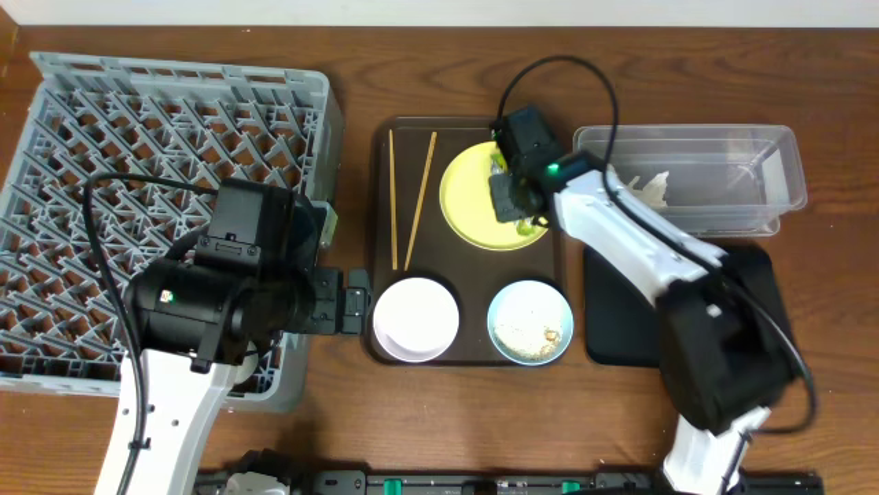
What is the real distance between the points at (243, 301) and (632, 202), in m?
0.355
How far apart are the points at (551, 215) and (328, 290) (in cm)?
24.4
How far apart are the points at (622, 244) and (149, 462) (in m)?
0.402
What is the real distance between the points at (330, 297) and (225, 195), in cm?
15.1
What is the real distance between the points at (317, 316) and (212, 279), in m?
0.170
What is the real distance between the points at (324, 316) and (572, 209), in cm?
25.9
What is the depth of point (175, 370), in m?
0.405
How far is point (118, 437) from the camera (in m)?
0.398
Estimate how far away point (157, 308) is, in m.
0.415
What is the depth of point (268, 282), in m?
0.515
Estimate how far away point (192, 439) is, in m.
0.412
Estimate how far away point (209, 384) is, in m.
0.408
